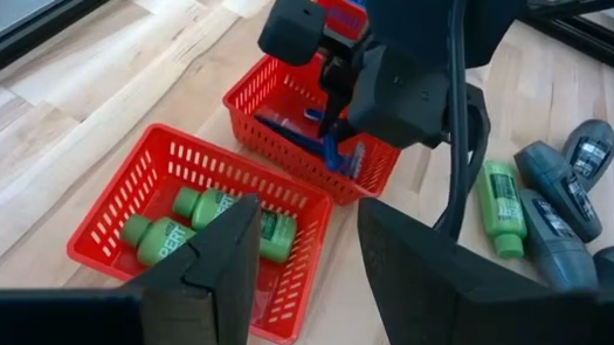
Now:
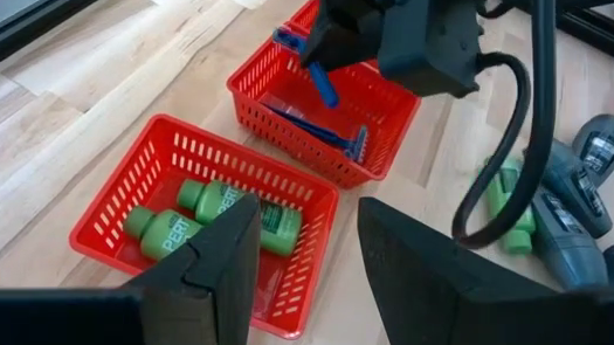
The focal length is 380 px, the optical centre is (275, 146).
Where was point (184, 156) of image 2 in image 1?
[180, 164]
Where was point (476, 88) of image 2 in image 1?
moved
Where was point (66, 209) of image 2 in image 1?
[63, 218]
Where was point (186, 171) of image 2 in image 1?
[182, 179]
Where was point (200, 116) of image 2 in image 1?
[196, 124]
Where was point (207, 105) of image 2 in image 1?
[203, 113]
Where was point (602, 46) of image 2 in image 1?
[592, 52]
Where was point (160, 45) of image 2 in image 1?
[157, 54]
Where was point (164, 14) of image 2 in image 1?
[160, 24]
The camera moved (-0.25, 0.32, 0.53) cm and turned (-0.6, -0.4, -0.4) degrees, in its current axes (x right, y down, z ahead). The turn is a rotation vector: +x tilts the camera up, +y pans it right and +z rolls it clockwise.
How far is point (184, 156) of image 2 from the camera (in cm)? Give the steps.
In image 1: (180, 164)
Lens distortion: small
Without the rotation = (180, 164) rotated by (0.6, 0.4, 0.4) degrees = (183, 159)
Parallax in y = 159 - 156 = 3 px, too small to triangulate
Depth ≈ 31.1 cm
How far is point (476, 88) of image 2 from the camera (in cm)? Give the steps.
In image 1: it moved, so can't triangulate
Depth ≈ 21.1 cm
